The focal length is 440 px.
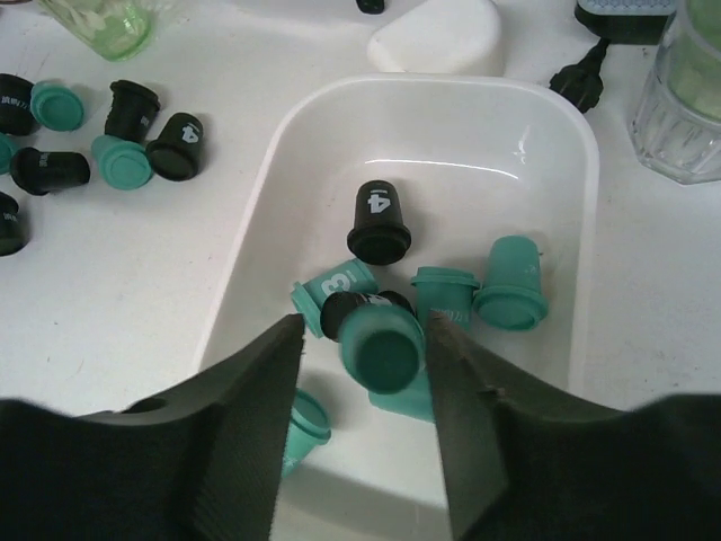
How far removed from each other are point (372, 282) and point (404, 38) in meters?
0.16

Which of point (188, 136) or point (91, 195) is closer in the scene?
point (188, 136)

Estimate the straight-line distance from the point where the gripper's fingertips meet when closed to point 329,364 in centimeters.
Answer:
11.2

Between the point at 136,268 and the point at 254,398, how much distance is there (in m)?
0.26

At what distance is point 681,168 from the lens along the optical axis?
240mm

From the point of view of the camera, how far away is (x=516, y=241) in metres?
0.23

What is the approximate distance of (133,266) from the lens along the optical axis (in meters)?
0.31

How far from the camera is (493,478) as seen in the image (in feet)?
0.23

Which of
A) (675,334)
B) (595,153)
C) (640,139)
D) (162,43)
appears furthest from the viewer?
(162,43)

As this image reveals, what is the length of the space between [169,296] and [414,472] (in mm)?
191

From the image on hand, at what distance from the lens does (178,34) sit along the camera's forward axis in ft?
1.27

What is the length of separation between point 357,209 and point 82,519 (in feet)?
0.74

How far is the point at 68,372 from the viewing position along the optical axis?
0.29 metres

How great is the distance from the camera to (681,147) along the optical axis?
22.8 centimetres

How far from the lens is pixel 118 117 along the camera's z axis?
330mm

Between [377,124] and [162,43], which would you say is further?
[162,43]

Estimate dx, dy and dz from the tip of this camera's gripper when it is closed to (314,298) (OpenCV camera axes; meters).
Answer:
(-0.021, -0.004, 0.090)

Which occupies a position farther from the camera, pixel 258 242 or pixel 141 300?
pixel 141 300

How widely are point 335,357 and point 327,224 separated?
0.280ft

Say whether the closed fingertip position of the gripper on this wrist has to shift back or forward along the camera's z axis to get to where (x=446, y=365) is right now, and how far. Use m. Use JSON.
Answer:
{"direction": "back", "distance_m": 0.040}

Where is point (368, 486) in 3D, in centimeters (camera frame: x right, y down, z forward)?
(0.3, 11.1, 22.8)

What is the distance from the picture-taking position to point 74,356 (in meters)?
0.29

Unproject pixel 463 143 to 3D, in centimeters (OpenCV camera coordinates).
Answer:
(5.9, -7.7, 26.3)

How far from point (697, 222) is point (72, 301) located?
1.307 ft

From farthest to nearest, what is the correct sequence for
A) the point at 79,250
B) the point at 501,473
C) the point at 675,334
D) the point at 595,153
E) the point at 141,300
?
the point at 79,250, the point at 141,300, the point at 675,334, the point at 595,153, the point at 501,473

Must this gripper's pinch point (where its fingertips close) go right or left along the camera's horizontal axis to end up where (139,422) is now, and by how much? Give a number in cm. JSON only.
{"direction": "left", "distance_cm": 2.5}

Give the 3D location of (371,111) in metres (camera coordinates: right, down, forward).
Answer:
(0.004, -0.094, 0.258)
